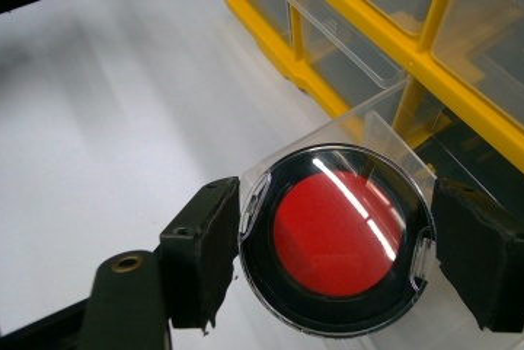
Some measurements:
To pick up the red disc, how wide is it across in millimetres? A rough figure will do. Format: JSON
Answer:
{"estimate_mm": 33}
